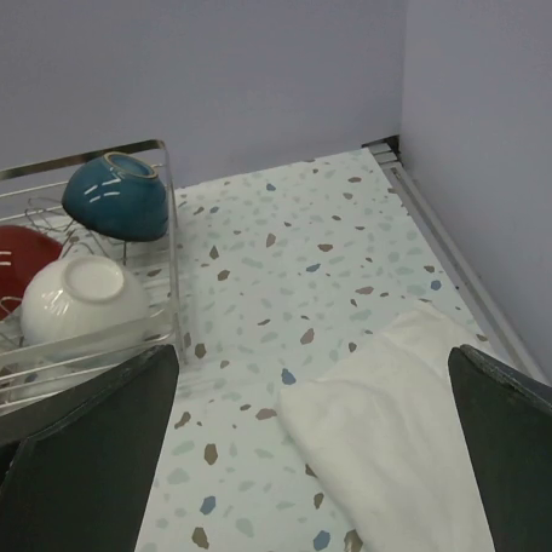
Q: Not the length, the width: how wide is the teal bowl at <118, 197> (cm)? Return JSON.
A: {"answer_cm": 11.2}
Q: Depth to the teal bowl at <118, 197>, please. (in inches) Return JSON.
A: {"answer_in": 20.5}
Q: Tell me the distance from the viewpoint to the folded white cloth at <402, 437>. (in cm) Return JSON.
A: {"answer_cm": 40.2}
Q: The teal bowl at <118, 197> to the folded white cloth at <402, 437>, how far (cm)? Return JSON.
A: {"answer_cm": 38.7}
